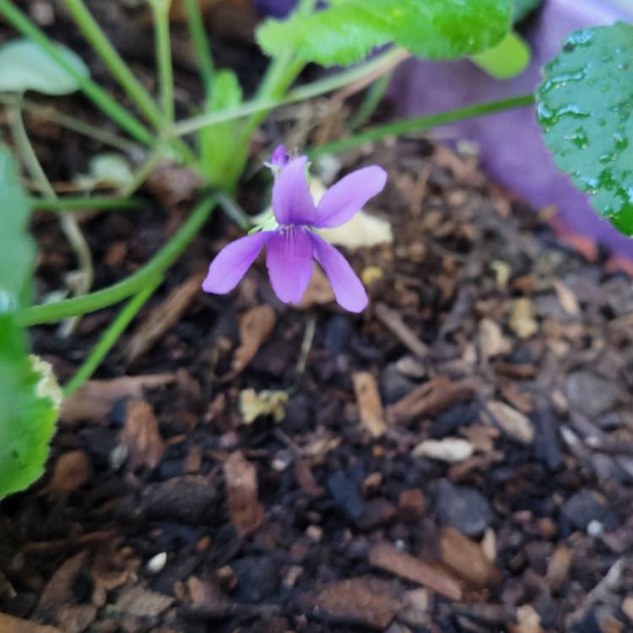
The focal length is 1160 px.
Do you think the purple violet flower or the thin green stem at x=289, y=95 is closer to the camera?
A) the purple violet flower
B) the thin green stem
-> A
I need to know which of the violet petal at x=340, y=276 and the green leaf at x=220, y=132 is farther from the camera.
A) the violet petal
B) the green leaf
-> B
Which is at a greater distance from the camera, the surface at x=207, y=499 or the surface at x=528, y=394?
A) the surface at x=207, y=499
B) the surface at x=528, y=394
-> B
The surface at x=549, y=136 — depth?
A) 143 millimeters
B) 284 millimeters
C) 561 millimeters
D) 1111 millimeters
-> A
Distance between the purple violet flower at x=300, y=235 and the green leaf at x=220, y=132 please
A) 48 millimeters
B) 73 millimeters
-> A
